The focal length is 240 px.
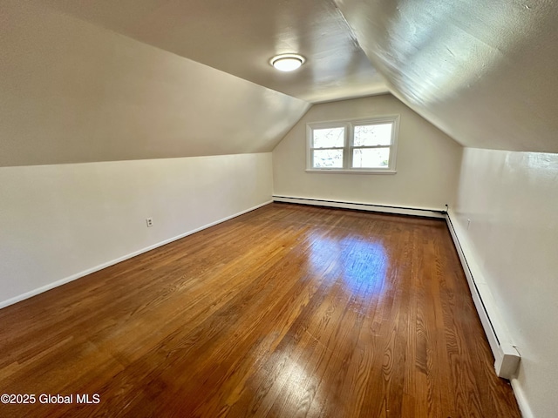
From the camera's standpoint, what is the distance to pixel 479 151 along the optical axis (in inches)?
105

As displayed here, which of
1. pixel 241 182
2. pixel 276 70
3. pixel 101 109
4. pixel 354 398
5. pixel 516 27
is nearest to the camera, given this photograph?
pixel 516 27

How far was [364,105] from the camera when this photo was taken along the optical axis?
4.55 m

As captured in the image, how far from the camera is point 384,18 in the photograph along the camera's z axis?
119cm

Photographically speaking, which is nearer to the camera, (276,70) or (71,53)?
(71,53)

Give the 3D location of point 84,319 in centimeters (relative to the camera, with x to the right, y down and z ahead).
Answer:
(-164, 93, 203)

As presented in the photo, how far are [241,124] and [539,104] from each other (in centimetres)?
358

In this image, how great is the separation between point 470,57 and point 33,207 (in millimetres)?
3427

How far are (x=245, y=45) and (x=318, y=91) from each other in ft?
6.83

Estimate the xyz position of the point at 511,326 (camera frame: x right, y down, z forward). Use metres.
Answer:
(1.43, 0.73, 1.48)

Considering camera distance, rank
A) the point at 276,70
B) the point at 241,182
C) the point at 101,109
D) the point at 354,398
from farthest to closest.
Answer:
the point at 241,182, the point at 276,70, the point at 101,109, the point at 354,398

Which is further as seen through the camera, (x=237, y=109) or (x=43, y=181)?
(x=237, y=109)

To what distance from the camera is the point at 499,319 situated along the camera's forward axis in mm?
1612

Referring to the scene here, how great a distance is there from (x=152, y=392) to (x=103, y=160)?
97.7 inches

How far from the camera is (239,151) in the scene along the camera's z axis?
4.75m

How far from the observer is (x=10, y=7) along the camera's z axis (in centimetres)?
123

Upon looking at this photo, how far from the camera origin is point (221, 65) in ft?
7.93

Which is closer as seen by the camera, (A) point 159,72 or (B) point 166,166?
(A) point 159,72

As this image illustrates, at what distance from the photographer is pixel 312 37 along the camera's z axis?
1.93m

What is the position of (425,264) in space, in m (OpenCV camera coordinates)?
(1.66, 0.63, 2.75)

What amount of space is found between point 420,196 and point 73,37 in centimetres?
487

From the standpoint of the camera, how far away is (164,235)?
3586 mm

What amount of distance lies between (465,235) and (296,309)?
235cm
